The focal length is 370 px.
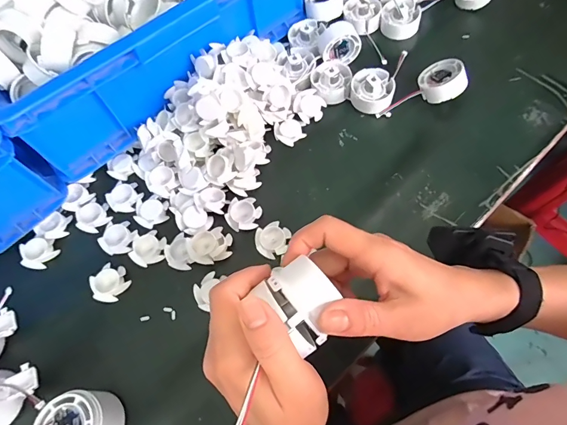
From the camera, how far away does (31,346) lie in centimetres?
39.9

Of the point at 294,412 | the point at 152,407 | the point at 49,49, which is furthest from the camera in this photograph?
the point at 49,49

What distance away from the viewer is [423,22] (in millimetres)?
552

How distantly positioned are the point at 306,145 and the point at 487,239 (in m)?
0.25

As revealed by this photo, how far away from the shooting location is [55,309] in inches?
16.58

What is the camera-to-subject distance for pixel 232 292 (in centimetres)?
22.1

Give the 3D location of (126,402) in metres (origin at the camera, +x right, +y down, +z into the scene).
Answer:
(-0.153, 0.188, 0.366)

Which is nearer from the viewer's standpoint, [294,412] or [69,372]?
[294,412]

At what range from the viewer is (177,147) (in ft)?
1.43

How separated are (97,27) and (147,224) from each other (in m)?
0.23

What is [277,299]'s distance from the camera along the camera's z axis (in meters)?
0.22

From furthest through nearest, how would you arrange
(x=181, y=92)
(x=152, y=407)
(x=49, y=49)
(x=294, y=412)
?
(x=181, y=92)
(x=49, y=49)
(x=152, y=407)
(x=294, y=412)

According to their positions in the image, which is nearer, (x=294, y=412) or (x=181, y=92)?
(x=294, y=412)

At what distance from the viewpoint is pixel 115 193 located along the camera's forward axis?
0.46 metres

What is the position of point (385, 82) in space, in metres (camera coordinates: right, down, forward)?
(0.132, -0.167, 0.468)

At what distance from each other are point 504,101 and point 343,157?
22.3 cm

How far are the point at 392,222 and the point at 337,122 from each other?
153mm

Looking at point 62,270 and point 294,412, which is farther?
point 62,270

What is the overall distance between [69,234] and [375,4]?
1.679 ft

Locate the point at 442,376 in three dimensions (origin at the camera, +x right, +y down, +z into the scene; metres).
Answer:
(0.220, 0.226, 0.491)

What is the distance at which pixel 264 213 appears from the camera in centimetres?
43.8

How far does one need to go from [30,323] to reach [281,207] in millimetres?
303

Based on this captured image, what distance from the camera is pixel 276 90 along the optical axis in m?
0.46
